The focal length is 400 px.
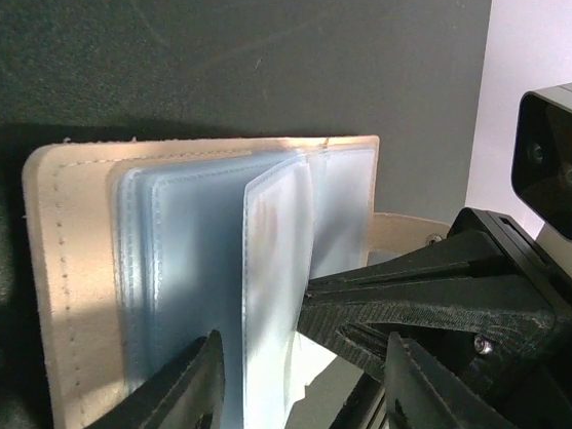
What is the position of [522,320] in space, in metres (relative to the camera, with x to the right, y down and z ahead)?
(0.073, 0.033, 0.121)

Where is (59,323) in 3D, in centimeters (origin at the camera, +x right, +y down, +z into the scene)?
(-3.9, 1.9, 6.9)

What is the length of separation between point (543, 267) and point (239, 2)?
13.6cm

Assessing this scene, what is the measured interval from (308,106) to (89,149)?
0.286 feet

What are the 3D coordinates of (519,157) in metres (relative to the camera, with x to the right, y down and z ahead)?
(0.085, -0.021, 0.143)

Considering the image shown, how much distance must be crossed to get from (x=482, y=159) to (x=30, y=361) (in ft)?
2.177

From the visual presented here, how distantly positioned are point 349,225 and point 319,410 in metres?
0.097

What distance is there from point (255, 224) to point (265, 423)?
0.065 metres

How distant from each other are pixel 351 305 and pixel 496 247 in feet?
0.206

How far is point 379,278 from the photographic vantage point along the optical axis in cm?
14.3

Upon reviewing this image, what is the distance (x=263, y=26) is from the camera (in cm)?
11.3

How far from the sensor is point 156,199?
78 mm

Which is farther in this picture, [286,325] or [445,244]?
[445,244]

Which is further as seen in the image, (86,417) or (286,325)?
(286,325)

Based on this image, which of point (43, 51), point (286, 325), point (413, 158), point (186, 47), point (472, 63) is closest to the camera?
point (43, 51)

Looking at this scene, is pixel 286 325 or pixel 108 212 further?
pixel 286 325

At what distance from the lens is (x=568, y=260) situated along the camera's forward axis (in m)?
0.144

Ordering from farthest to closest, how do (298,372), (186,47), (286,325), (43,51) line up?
(298,372), (286,325), (186,47), (43,51)

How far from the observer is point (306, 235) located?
134mm

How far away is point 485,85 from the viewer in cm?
60.3

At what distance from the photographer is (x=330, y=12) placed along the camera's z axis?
0.480 feet

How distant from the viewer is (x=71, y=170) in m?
0.068

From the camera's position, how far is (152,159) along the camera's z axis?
3.24 inches
